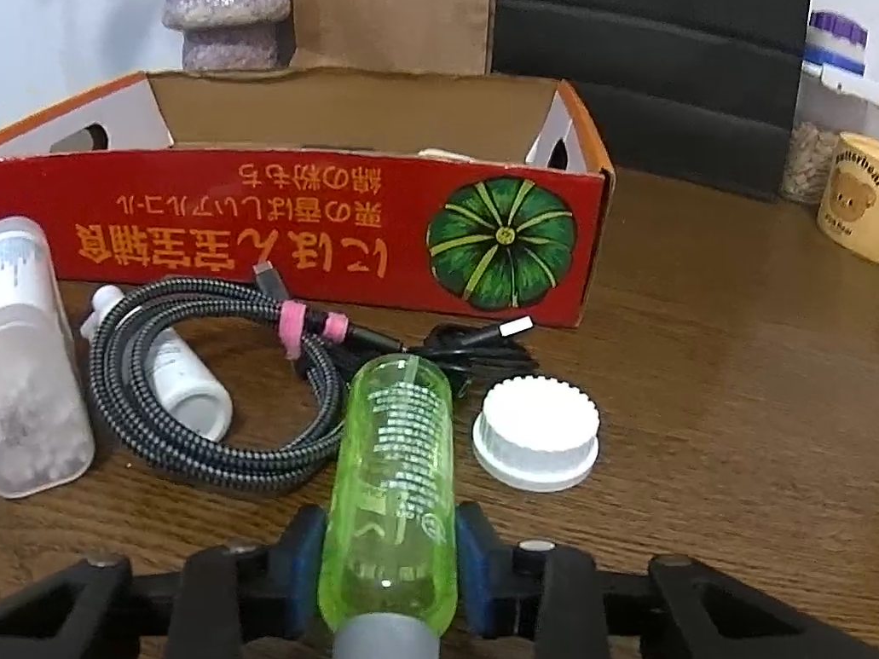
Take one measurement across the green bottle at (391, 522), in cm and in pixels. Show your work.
Physical size ≈ 2.6 cm
Edges: (328, 522), (453, 522)
Apparent size = 453 - 328 = 125 px
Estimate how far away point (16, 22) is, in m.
0.75
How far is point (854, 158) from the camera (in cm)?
35.8
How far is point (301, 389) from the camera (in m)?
0.23
